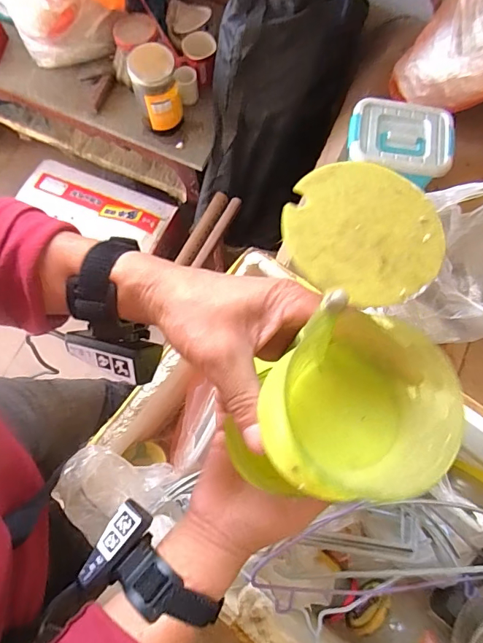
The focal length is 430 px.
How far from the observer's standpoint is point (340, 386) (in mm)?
236

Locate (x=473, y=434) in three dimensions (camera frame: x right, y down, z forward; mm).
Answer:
(293, 143, 544)

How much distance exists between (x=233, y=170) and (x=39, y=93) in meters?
0.503

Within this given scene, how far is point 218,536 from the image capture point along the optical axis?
0.340 meters

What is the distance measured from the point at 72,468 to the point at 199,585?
21.0 centimetres

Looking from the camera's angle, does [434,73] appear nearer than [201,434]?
No

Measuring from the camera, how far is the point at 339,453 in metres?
0.224

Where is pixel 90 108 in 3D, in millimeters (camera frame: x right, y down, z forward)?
(-358, -505, 1026)

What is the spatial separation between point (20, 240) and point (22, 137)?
133.4cm

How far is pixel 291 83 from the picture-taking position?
0.924m

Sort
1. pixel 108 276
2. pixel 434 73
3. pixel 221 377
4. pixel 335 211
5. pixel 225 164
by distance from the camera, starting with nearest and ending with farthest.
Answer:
pixel 335 211 < pixel 221 377 < pixel 108 276 < pixel 434 73 < pixel 225 164

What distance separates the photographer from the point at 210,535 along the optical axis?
1.123 feet

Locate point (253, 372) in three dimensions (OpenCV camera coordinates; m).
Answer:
(0.007, 0.030, 0.254)

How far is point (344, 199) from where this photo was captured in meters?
0.226

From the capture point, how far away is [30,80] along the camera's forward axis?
103.9cm

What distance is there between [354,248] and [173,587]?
0.277 m

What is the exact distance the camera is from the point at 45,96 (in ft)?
3.417

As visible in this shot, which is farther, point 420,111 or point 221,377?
point 420,111

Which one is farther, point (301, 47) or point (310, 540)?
point (301, 47)

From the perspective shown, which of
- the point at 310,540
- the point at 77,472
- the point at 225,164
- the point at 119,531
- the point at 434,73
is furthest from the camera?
the point at 225,164

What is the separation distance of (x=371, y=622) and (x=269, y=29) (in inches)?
38.04

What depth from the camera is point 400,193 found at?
230mm

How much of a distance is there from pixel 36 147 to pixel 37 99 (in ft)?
1.153
